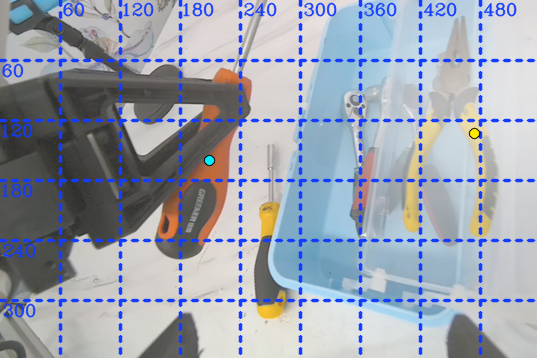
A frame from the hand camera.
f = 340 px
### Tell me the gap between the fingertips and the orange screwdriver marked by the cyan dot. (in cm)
11.0 cm

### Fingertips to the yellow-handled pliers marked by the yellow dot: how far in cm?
17.4 cm

